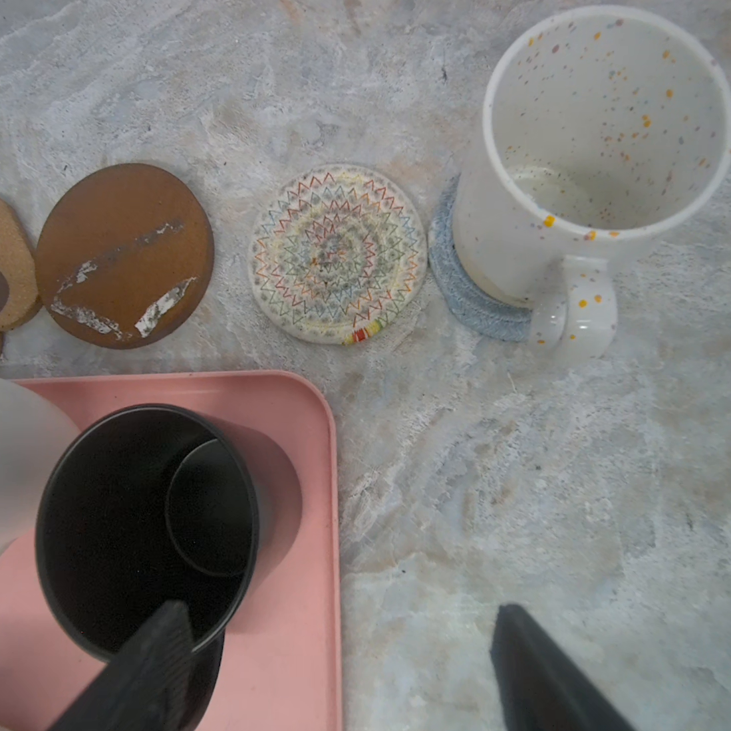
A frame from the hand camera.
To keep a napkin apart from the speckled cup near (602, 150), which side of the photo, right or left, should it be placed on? left
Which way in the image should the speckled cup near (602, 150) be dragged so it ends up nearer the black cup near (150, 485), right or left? left
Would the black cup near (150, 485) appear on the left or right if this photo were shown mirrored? right
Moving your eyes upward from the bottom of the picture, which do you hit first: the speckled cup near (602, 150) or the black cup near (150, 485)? the black cup
